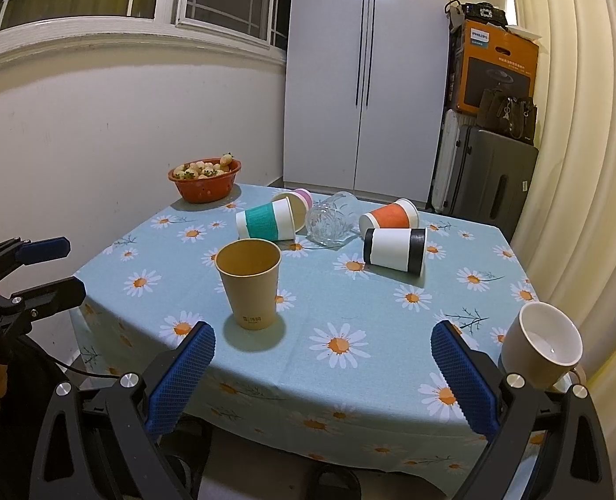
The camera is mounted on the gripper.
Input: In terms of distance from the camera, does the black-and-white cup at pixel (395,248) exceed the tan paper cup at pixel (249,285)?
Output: Yes
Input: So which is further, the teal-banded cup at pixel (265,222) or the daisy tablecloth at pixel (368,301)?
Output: Comparing the daisy tablecloth at pixel (368,301) and the teal-banded cup at pixel (265,222), the more distant object is the teal-banded cup.
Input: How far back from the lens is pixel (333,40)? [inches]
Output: The estimated depth of pixel (333,40) from the camera is 50.3 inches.
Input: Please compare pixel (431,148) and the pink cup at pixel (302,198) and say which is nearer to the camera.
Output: Of pixel (431,148) and the pink cup at pixel (302,198), nearest the camera position is the pink cup at pixel (302,198).
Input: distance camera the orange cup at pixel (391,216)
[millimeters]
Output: In this image, the depth of the orange cup at pixel (391,216) is roughly 442 millimeters.
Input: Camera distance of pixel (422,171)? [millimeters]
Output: From the lens, pixel (422,171) is about 1549 millimeters away.
